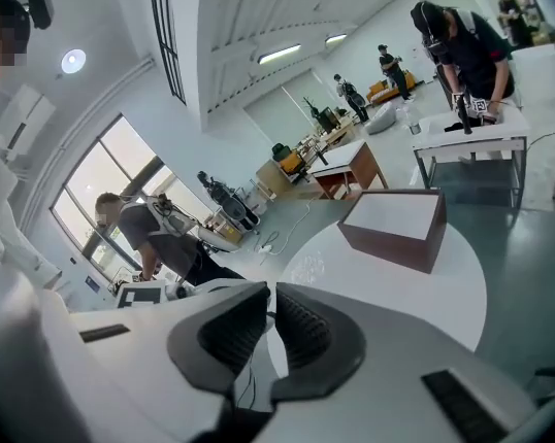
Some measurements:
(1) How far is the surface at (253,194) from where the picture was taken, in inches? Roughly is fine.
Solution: 140 in
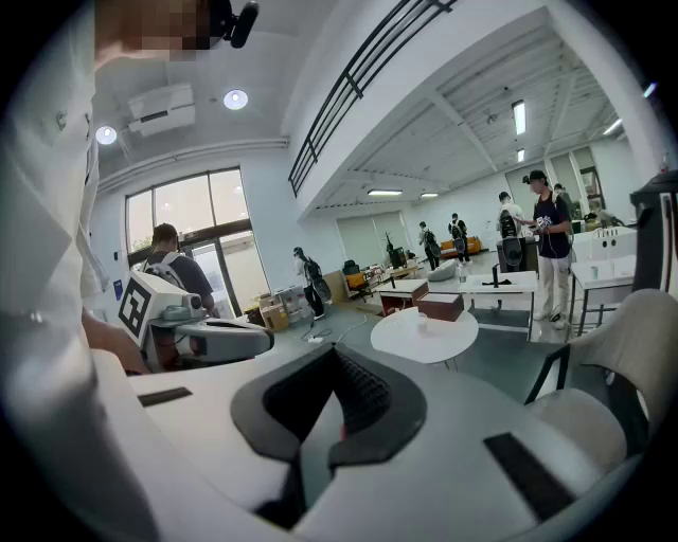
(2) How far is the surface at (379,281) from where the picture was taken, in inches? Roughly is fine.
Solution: 208 in
